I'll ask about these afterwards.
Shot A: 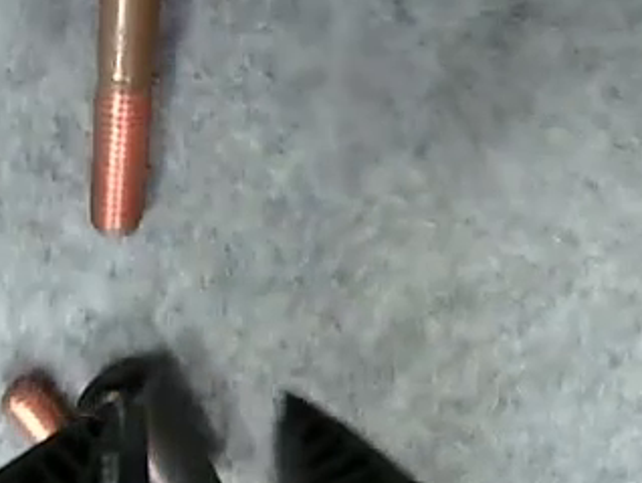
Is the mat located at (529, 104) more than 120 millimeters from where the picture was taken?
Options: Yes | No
Yes
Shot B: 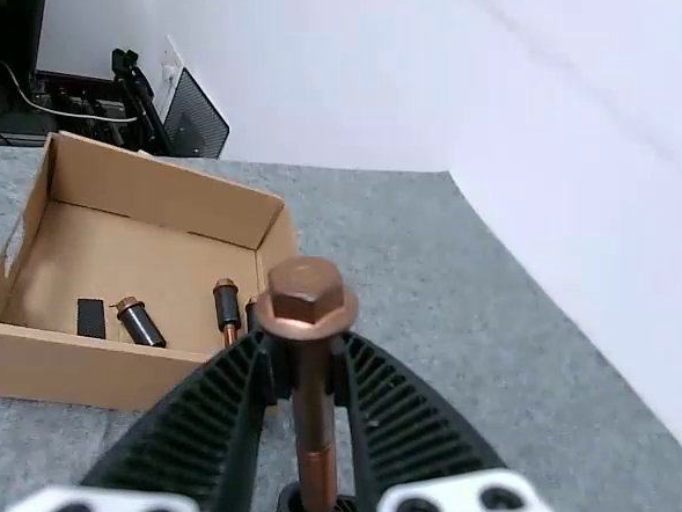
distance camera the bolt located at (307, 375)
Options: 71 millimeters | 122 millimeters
122 millimeters
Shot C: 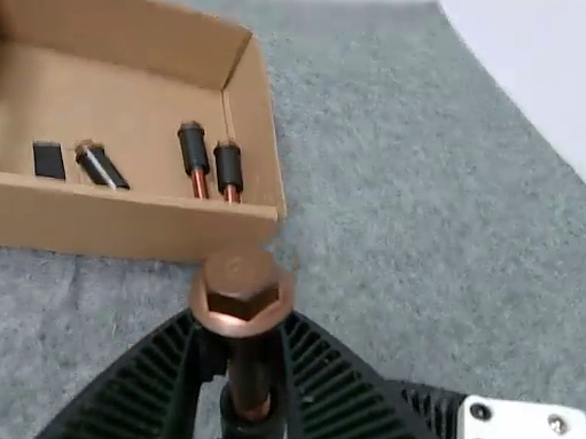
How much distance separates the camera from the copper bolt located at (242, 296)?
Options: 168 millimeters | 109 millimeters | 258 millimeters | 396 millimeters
109 millimeters
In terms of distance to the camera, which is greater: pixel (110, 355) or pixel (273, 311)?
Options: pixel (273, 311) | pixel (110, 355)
pixel (110, 355)
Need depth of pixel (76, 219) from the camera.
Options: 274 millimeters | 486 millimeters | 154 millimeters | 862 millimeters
274 millimeters
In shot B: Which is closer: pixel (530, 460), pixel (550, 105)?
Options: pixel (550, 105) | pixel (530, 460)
pixel (530, 460)
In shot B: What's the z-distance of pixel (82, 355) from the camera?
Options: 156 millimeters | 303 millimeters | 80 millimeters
303 millimeters
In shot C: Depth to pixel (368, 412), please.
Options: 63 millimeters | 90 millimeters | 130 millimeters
90 millimeters
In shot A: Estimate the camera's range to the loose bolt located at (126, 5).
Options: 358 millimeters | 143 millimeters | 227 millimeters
143 millimeters
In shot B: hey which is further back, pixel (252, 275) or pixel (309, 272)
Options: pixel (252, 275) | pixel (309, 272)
pixel (252, 275)
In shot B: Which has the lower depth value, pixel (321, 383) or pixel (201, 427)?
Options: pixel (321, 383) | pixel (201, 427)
pixel (201, 427)
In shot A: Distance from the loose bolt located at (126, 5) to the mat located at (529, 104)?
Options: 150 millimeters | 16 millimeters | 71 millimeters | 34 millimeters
71 millimeters
